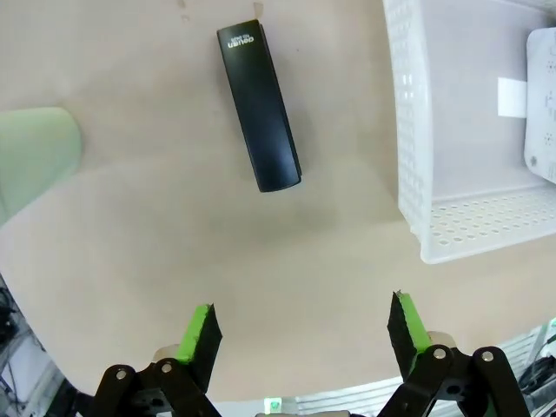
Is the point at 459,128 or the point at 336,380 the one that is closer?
the point at 459,128

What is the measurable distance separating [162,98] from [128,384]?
0.206m

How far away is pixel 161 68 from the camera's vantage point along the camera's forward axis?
209 millimetres

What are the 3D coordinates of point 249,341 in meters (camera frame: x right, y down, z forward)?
(-0.037, 0.126, 0.320)

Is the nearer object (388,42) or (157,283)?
(388,42)

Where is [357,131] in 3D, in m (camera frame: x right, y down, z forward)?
(0.058, -0.073, 0.237)

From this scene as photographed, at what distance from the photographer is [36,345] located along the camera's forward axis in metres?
1.447

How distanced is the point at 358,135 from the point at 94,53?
0.229 meters

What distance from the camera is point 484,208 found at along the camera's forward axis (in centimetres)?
23.9

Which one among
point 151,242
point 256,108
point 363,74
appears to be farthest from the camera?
point 151,242

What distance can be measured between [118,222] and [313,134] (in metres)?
0.187

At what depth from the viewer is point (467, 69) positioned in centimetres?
21.5

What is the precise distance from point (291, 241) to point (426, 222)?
0.121 m

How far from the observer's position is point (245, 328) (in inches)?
12.27

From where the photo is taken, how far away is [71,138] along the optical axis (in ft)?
0.688

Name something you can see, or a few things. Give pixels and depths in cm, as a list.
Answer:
- stapler (259, 108): 18.4 cm

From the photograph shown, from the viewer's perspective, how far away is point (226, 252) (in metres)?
0.275

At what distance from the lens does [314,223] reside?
0.268m
